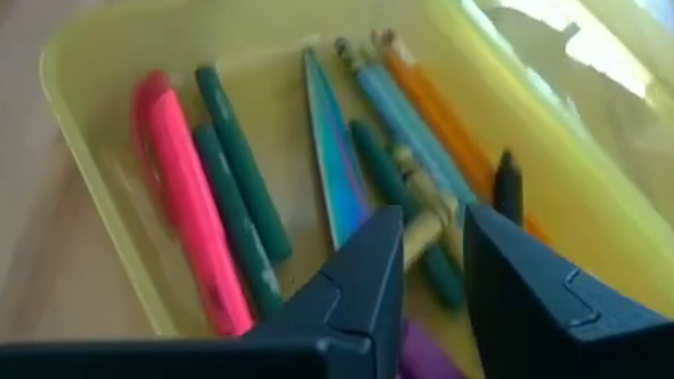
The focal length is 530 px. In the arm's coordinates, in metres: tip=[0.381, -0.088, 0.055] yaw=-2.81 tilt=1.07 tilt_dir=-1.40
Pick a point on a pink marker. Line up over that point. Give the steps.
Pink marker: pixel (185, 223)
Spot straight below the gripper: (355, 330)
Gap right in the image ≈ -0.054 m
Gap up in the image ≈ 0.022 m
Image right, in the arm's axes = (cos(yaw), sin(yaw)) = (cos(-2.81), sin(-2.81)) = (-0.946, -0.326)
Image up, in the arm's axes = (-sin(yaw), cos(yaw)) = (0.326, -0.946)
Move = gap right × image right + gap up × image up = -0.054 × (-0.946, -0.326) + 0.022 × (0.326, -0.946) = (0.058, -0.003) m
Goal = tip + move = (0.381, -0.088) + (0.058, -0.003) = (0.439, -0.091) m
Distance to move = √(0.058² + (-0.003)²) = 0.058 m
Already lined up (within 0.02 m)? 0.058 ≥ 0.02, so no
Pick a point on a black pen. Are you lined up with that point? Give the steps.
Black pen: pixel (505, 181)
Spot straight below the gripper: (355, 330)
Gap right in the image ≈ 0.047 m
Gap up in the image ≈ 0.050 m
Image right, in the arm's axes = (cos(yaw), sin(yaw)) = (cos(-2.81), sin(-2.81)) = (-0.946, -0.326)
Image up, in the arm's axes = (-sin(yaw), cos(yaw)) = (0.326, -0.946)
Move = gap right × image right + gap up × image up = 0.047 × (-0.946, -0.326) + 0.050 × (0.326, -0.946) = (-0.028, -0.063) m
Goal = tip + move = (0.381, -0.088) + (-0.028, -0.063) = (0.353, -0.151) m
Distance to move = √((-0.028)² + (-0.063)²) = 0.069 m
Lined up (within 0.02 m)? 0.069 ≥ 0.02, so no
